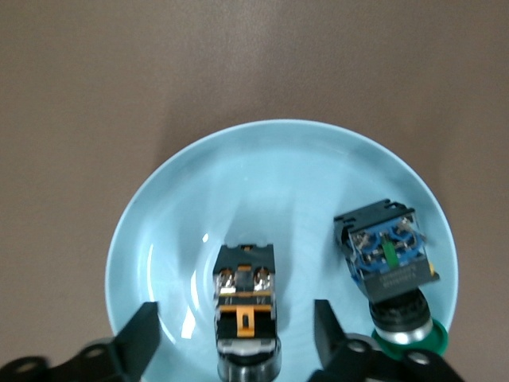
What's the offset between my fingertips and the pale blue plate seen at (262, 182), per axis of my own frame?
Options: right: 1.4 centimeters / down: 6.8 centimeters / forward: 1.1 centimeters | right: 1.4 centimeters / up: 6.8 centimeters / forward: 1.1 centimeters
right: 1.4 centimeters / up: 6.8 centimeters / forward: 1.1 centimeters
